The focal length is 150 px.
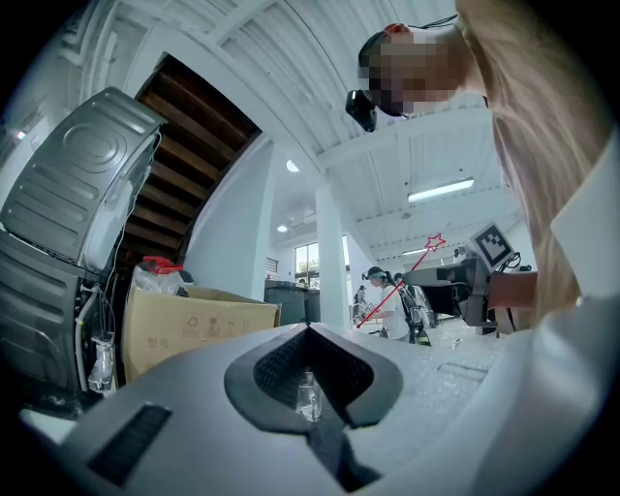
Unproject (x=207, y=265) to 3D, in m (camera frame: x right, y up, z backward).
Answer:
(-0.981, -0.172, -1.249)

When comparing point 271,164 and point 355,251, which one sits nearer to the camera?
point 271,164

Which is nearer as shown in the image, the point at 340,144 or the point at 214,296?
the point at 214,296

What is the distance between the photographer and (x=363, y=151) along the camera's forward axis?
150.6cm

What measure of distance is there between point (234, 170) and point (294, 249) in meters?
3.508

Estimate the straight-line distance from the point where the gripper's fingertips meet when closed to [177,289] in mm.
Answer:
672

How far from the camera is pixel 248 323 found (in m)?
0.480

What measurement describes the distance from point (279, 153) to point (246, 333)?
62.53 inches

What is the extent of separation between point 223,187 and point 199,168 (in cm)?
54.1

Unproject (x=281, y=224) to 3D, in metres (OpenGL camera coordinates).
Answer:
(-0.805, 0.702, -4.186)

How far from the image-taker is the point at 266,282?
1095 mm

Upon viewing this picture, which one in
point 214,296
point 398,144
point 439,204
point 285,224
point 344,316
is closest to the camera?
point 214,296

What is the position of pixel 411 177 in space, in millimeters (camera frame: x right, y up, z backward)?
(1733, 1199, -2042)

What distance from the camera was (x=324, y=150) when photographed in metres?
1.720

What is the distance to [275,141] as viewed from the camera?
4.371ft

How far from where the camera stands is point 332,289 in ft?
4.784

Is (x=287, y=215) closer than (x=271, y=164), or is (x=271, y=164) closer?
(x=271, y=164)

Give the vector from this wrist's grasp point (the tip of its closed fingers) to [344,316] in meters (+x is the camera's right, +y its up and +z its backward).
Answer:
(0.342, -0.621, -1.236)

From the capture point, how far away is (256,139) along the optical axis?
4.431 ft

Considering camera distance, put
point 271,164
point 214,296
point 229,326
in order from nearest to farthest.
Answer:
point 229,326 → point 214,296 → point 271,164

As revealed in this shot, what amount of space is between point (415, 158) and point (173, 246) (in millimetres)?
3721

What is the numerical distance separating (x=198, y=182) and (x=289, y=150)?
1157mm

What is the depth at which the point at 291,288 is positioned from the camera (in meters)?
1.224

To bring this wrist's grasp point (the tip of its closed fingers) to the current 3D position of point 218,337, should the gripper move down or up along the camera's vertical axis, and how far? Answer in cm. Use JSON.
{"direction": "down", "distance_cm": 23.1}

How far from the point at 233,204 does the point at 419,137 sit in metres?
2.444

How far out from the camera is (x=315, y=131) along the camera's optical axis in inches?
57.52

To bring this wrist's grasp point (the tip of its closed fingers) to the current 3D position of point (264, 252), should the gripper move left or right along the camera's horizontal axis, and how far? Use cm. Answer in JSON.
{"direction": "left", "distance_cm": 30.1}
